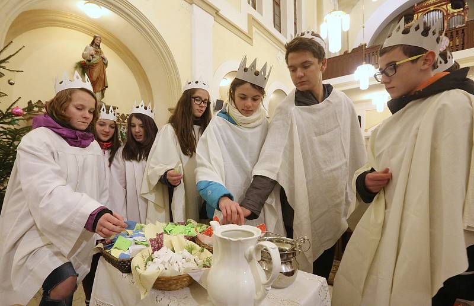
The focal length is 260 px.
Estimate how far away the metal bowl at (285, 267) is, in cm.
94.2
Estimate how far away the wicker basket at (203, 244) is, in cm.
121.0
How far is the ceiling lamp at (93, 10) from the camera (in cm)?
431.2
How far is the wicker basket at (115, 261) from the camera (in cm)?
107.9
